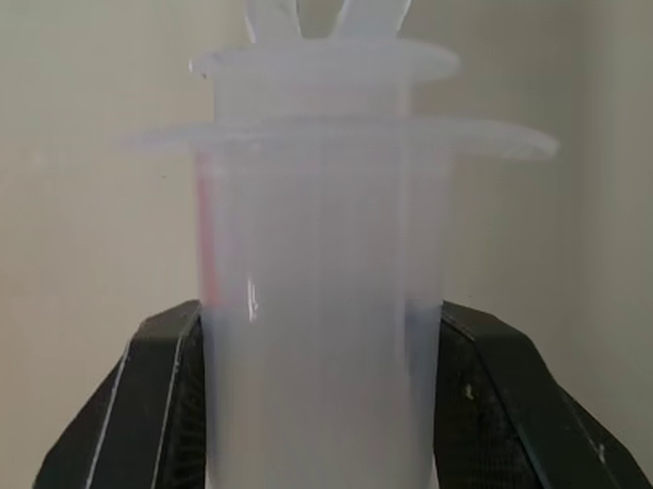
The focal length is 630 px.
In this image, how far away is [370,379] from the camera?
77 mm

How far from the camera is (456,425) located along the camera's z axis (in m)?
0.077

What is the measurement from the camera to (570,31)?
11.7 centimetres

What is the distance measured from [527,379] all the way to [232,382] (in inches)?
1.36

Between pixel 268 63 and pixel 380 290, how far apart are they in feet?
0.099

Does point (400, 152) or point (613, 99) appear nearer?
point (400, 152)

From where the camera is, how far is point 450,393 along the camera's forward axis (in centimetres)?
7.9

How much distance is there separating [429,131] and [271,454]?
4.4cm

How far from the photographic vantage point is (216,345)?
0.263 ft

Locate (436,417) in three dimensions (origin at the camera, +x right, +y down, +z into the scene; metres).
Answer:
(0.014, 0.023, 0.085)

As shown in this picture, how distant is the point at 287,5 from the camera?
0.274 feet

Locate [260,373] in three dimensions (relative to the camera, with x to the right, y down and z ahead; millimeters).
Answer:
(-8, 16, 78)

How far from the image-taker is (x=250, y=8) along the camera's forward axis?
83 mm

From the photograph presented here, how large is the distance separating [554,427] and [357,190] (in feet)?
0.105

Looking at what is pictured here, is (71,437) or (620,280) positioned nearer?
(71,437)

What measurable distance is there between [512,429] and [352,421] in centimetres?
2.0

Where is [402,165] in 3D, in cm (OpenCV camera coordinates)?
(0.9, -0.9, 7.5)

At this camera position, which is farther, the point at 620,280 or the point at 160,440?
the point at 620,280

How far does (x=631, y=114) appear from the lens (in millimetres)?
113

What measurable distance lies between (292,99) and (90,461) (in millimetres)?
45

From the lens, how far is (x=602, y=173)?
113 millimetres
